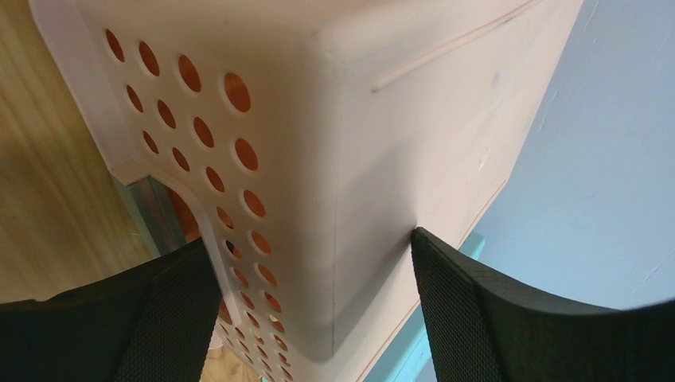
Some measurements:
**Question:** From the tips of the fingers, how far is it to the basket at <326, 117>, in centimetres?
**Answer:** 8.8 centimetres

